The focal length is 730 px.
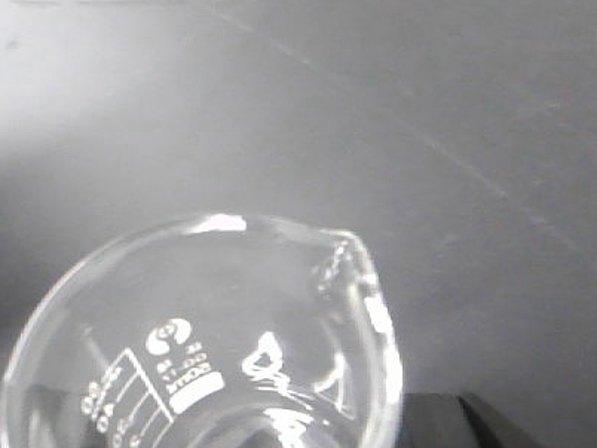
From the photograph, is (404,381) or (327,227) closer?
(404,381)

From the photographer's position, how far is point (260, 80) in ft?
0.628

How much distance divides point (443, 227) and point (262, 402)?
0.173ft

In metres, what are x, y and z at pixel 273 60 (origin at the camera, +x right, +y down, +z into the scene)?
(-0.006, -0.043, 0.195)

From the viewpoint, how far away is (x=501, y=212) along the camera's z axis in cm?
15.4

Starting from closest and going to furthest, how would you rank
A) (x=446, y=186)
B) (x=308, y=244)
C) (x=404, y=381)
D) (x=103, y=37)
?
1. (x=308, y=244)
2. (x=404, y=381)
3. (x=446, y=186)
4. (x=103, y=37)

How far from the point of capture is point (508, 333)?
140 mm

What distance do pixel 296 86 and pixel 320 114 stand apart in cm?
1.2

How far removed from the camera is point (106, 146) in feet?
0.633

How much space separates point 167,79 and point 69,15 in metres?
0.050

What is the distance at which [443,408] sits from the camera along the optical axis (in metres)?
0.104

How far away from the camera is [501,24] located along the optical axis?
7.15 inches

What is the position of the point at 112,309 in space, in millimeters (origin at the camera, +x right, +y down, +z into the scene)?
(-29, 13, 113)

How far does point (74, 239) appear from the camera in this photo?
7.02 inches

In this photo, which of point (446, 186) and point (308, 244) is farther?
point (446, 186)

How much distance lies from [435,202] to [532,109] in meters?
0.031

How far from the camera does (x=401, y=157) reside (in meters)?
0.168

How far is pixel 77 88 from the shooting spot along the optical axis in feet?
0.681

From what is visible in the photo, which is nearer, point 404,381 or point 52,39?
point 404,381

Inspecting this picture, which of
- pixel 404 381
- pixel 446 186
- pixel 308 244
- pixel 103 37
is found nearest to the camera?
pixel 308 244

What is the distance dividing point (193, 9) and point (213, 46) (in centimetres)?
1.8

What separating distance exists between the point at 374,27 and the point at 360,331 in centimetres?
10.8

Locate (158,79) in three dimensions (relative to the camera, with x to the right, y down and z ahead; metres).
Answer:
(-0.038, -0.040, 0.201)
